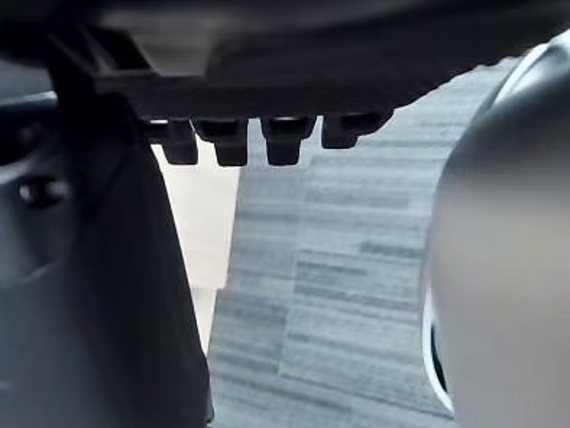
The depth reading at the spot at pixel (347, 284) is 613 mm.
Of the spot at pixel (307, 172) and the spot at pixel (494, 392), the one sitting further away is the spot at pixel (307, 172).
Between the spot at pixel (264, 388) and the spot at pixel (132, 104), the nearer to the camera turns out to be the spot at pixel (132, 104).
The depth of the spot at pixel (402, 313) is 587 mm.
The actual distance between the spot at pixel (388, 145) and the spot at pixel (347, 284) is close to 199 mm.
